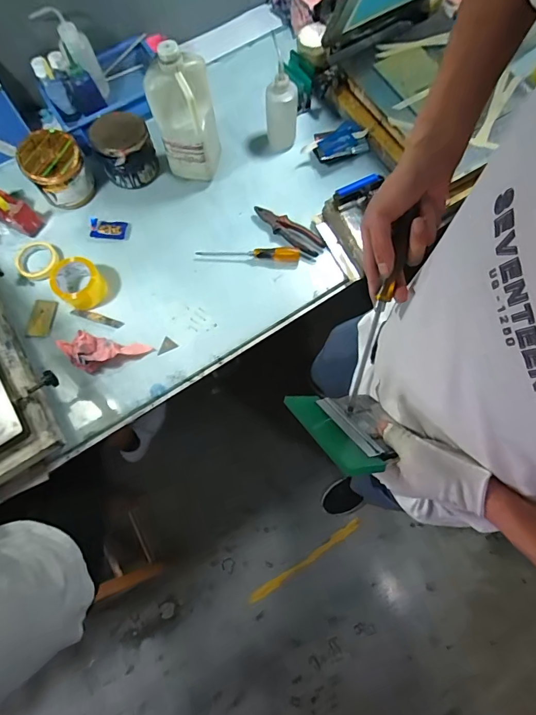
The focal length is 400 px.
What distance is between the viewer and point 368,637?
138.0cm

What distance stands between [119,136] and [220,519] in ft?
4.081

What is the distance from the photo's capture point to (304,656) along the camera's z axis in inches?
53.98

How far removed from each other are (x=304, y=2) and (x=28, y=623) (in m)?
1.602

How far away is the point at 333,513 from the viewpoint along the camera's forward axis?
1493 mm

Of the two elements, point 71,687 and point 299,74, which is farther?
point 71,687

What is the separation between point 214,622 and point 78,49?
175.4 centimetres

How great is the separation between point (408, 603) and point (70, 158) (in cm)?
169.9

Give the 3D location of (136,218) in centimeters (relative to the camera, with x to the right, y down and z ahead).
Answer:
(-32.6, -34.4, 100.1)

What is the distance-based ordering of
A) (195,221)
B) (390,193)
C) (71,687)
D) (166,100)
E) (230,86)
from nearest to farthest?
(390,193) → (166,100) → (195,221) → (230,86) → (71,687)

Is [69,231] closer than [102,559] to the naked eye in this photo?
Yes

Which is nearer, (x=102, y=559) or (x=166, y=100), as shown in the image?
(x=166, y=100)

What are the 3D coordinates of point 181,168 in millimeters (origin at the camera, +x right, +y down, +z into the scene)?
(-213, -463, 987)

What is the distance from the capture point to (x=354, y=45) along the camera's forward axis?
1.124 metres

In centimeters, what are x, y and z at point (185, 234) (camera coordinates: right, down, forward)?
(-20.3, -30.4, 99.6)

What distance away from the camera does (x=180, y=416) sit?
160.2 centimetres

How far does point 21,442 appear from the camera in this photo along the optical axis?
30.63 inches

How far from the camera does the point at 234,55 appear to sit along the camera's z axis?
1.170 metres

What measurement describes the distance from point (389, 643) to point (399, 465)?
1.305 m

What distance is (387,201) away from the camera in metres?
0.430

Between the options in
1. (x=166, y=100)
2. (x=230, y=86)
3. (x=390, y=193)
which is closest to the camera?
(x=390, y=193)

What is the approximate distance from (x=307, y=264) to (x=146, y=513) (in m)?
1.021

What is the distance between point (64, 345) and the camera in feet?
2.869
